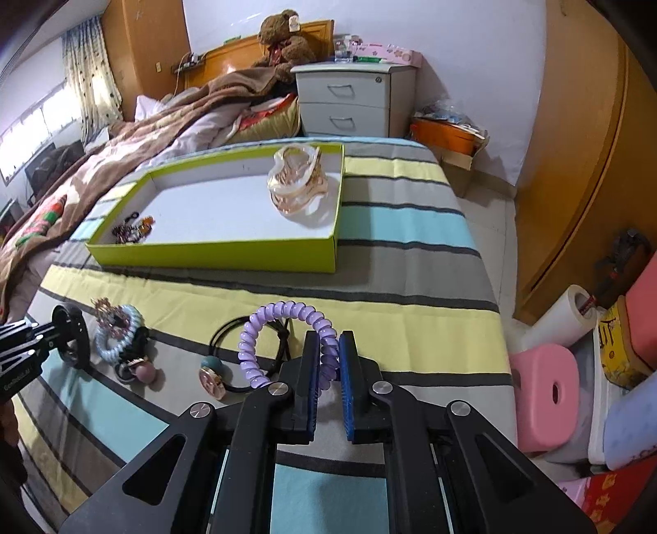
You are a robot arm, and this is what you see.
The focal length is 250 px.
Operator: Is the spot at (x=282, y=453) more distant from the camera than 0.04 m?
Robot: yes
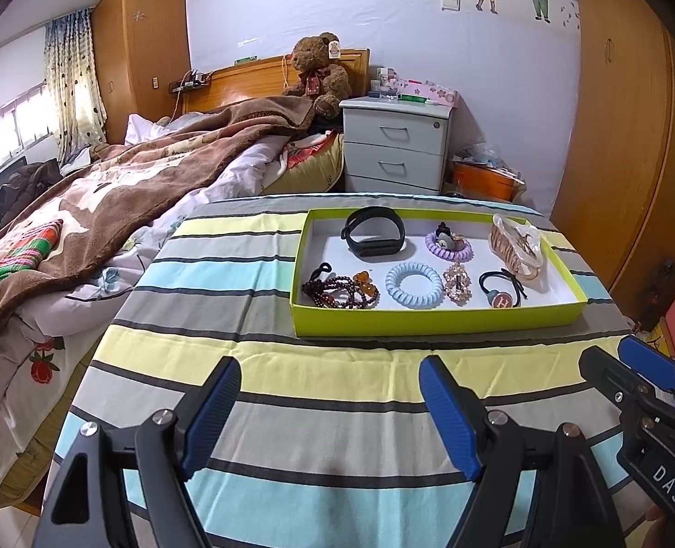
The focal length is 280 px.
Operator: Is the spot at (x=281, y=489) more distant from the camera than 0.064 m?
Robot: yes
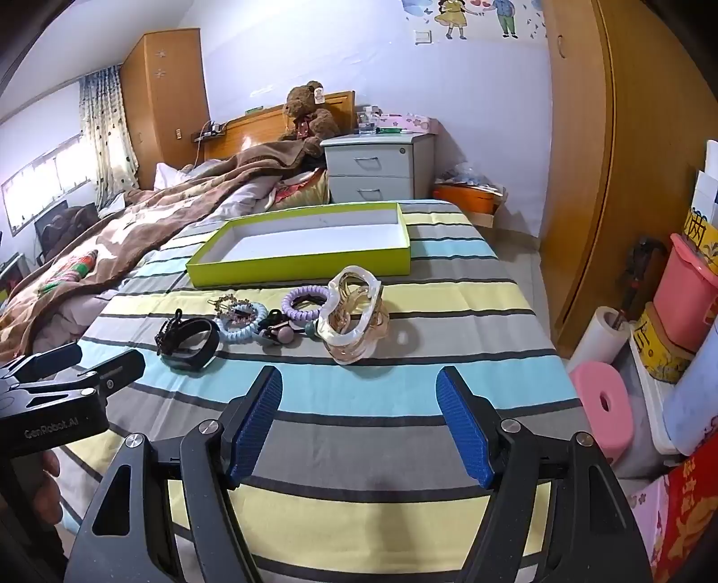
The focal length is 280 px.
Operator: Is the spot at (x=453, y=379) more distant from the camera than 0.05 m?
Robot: yes
